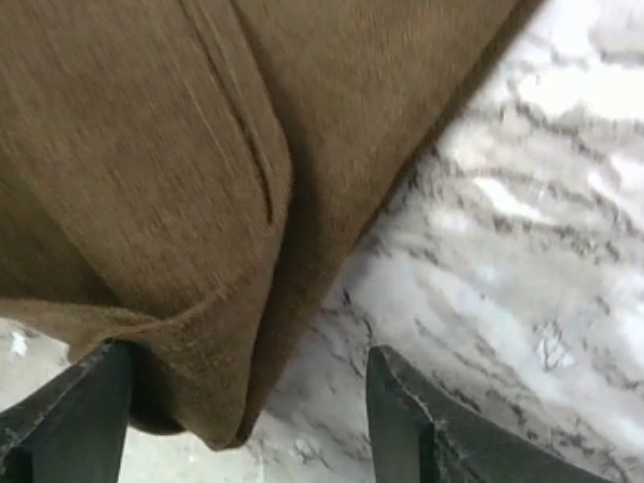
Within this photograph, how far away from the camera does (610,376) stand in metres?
0.173

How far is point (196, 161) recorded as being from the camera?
0.187 metres

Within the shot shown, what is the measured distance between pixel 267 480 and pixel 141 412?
44mm

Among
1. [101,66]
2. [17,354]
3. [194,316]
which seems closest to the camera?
[194,316]

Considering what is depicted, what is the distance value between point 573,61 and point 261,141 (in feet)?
0.256

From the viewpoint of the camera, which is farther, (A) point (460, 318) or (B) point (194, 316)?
(A) point (460, 318)

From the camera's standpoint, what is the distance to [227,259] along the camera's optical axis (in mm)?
183

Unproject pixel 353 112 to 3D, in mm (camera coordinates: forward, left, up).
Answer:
(182, -7, 32)

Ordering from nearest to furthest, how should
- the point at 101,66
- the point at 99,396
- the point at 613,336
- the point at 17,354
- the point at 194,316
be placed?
1. the point at 99,396
2. the point at 194,316
3. the point at 613,336
4. the point at 101,66
5. the point at 17,354

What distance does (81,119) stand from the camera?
0.193 meters

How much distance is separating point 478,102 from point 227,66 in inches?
2.58

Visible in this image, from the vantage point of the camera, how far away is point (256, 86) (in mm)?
186

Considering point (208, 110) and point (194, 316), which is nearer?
point (194, 316)

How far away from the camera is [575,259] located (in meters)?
0.176

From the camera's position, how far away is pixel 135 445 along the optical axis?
0.210 meters

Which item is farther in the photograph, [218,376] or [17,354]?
[17,354]

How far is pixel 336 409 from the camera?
19.2 cm

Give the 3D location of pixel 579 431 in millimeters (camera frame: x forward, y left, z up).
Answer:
(174, -62, -46)

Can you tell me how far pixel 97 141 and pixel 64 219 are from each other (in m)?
0.023

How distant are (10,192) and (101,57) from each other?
0.048m

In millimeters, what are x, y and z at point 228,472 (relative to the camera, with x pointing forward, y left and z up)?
(201, 27, -66)

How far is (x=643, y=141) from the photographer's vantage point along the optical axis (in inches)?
6.79

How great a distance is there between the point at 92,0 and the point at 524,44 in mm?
116
